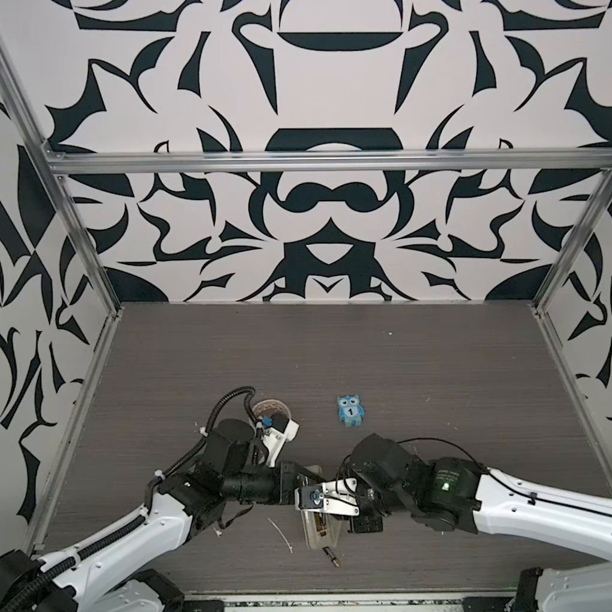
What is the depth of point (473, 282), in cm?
122.7
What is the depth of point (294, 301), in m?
1.268
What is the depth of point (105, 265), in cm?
117.8
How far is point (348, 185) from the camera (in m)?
1.003
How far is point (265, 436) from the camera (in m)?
0.758
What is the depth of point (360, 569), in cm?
80.9
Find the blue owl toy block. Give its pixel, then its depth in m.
(350, 408), 1.004 m
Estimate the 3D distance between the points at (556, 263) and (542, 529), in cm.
87.9
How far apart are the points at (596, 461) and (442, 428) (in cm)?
32.7
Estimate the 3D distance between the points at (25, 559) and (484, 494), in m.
0.490
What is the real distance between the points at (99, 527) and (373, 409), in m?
0.637
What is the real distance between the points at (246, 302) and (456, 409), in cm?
61.7
